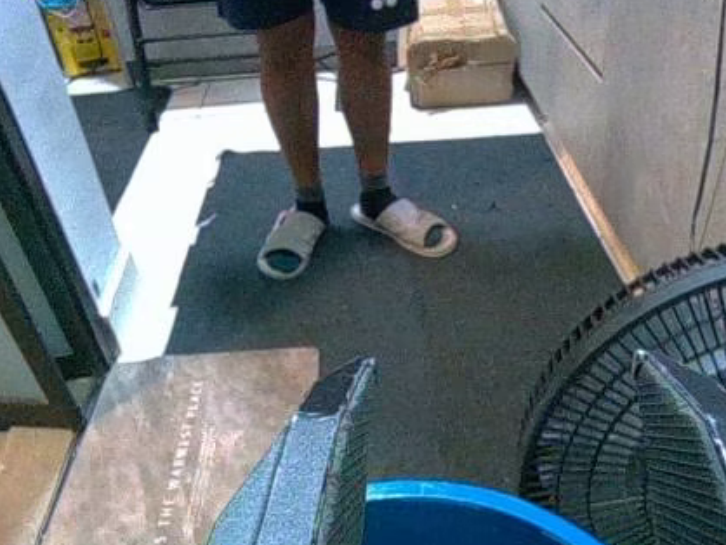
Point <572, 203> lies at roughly 1527 mm from the camera.
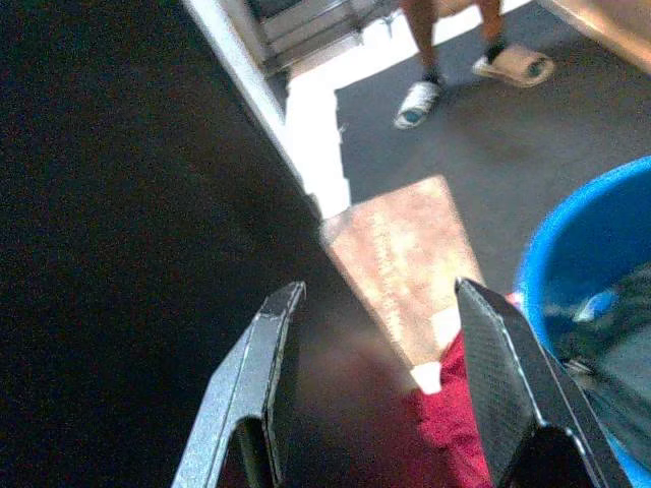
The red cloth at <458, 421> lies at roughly 446 mm from the camera.
